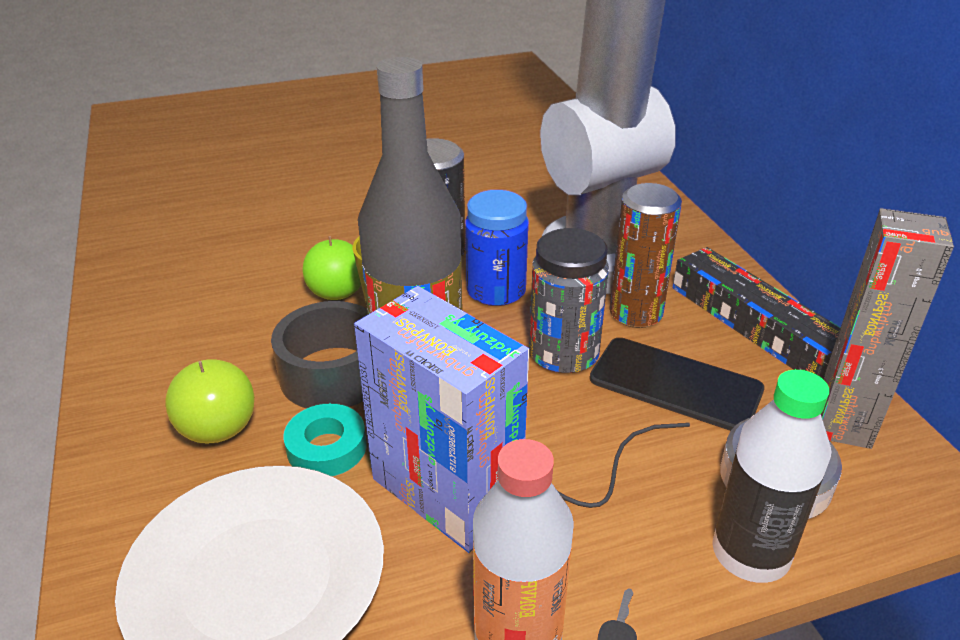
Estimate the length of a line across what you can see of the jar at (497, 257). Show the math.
Physical size: about 11.3 cm
Opposite edges: (497, 190), (497, 305)
Apparent size = 305 - 190 = 115 px
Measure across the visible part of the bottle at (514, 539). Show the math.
Physical size: about 5.5 cm
Opposite edges: (473, 539), (571, 539)
Apparent size = 571 - 473 = 98 px
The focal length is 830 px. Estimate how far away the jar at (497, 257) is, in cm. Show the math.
Depth = focal length * physical size / apparent size = 830 * 11.3 / 115 = 81.6 cm
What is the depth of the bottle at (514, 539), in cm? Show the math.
Depth = focal length * physical size / apparent size = 830 * 5.5 / 98 = 46.6 cm
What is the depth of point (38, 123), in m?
2.758
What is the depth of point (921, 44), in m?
0.880
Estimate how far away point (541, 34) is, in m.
3.430
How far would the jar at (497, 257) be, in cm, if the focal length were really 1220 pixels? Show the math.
Depth = focal length * physical size / apparent size = 1220 * 11.3 / 115 = 119.9 cm
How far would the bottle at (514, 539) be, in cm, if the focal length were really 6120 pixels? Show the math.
Depth = focal length * physical size / apparent size = 6120 * 5.5 / 98 = 343.5 cm
